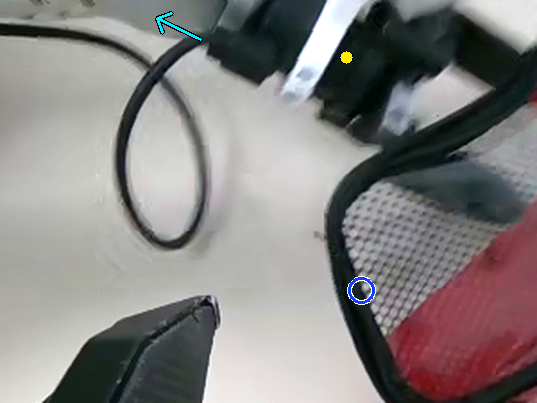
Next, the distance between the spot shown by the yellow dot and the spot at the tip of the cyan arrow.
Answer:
~7.3 centimeters
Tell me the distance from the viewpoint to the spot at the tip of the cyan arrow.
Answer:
~28.0 centimeters
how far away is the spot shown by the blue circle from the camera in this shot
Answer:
~27.9 centimeters
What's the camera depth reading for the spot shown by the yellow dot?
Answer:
~27.6 centimeters
